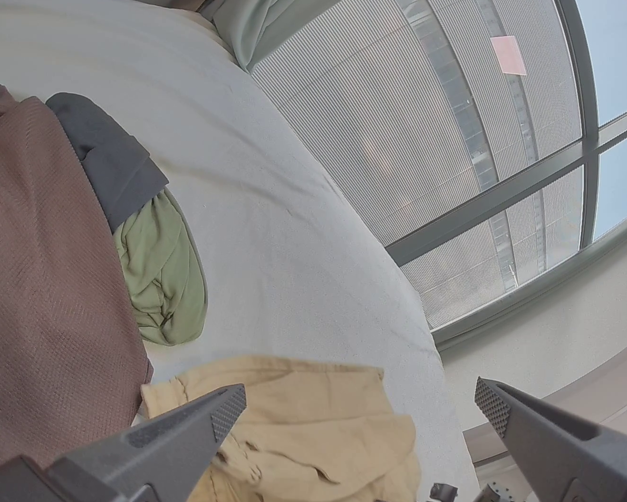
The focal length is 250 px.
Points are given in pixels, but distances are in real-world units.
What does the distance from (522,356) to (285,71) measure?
2.41m

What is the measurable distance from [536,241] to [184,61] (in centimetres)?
219.3

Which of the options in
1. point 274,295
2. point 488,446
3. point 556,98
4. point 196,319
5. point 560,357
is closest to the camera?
point 196,319

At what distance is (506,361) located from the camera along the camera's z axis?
1.46 meters

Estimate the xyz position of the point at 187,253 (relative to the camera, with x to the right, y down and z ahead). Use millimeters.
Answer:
(-129, 1, 241)

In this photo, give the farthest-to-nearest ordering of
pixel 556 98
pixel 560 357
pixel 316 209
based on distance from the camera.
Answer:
pixel 560 357 > pixel 556 98 > pixel 316 209

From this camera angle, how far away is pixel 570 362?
109.9 centimetres

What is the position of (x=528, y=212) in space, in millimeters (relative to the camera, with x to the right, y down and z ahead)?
(1418, -279, 1255)

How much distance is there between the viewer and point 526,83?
33.41 inches

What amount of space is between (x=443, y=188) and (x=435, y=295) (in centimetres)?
84.0

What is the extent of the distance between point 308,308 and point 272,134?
561 millimetres

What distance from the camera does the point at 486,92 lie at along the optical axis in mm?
922

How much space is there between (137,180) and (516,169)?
69.25 inches

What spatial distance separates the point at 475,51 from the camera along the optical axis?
80.7 cm

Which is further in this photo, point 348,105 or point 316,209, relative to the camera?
point 348,105

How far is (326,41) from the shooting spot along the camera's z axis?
0.84m

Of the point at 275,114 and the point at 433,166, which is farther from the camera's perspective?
the point at 433,166

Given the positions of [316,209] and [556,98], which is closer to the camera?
[316,209]

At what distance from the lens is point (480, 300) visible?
1.74m

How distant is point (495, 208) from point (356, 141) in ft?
2.98

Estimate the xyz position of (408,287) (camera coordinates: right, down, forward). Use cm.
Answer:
(57.2, 21.9, 141.3)

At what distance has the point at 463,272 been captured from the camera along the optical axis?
156.1 cm

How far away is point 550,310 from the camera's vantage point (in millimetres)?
1400
